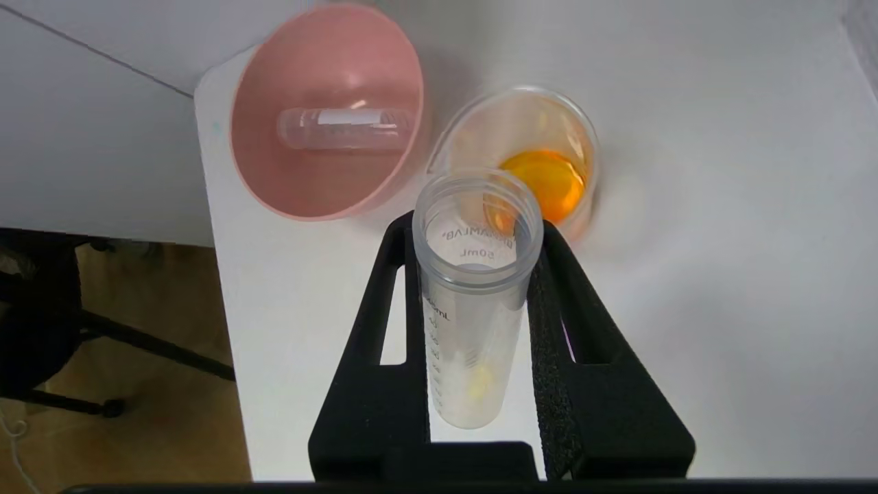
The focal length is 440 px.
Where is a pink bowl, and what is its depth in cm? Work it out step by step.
Location: (337, 59)
Edge pixels: (231, 118), (423, 106)
Apparent size = √((423 − 231)² + (118 − 106)²) = 192 px
Real size ≈ 13.9 cm
Depth = focal length × real size / apparent size = 440 × 13.9 / 192 = 31.9 cm
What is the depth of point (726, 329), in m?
0.274
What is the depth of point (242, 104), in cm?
31.8
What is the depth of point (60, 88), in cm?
39.5
